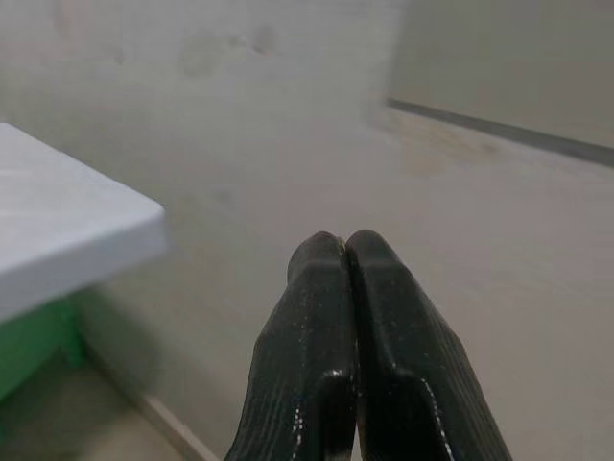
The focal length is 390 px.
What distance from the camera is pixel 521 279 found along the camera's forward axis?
0.952 feet

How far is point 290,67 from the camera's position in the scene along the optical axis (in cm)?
38.0

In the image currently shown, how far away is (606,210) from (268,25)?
1.059 ft

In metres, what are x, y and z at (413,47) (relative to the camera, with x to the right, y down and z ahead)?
(0.080, -0.133, 0.291)

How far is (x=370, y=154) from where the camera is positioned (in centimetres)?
34.9

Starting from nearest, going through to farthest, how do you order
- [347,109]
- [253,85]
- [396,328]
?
[396,328], [347,109], [253,85]

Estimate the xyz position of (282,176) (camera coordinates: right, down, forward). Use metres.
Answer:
(-0.026, -0.055, 0.438)

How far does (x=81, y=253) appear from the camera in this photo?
274 millimetres

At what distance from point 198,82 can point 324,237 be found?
0.450 meters

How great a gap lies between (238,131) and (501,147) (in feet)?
0.964

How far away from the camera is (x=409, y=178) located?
1.082ft

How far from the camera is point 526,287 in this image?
0.290 metres

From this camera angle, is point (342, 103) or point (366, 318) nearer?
point (366, 318)

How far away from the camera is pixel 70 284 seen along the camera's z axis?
274mm

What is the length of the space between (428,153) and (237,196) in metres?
0.269

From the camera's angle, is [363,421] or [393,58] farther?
[393,58]

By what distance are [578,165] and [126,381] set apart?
1.047m

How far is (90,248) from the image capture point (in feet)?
0.911

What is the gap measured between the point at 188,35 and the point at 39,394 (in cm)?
91.9

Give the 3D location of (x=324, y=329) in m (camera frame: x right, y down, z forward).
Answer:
(0.003, 0.017, 0.062)

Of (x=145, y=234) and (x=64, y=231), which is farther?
(x=145, y=234)

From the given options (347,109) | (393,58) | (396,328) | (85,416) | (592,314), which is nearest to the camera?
(396,328)

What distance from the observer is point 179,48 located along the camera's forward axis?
19.06 inches
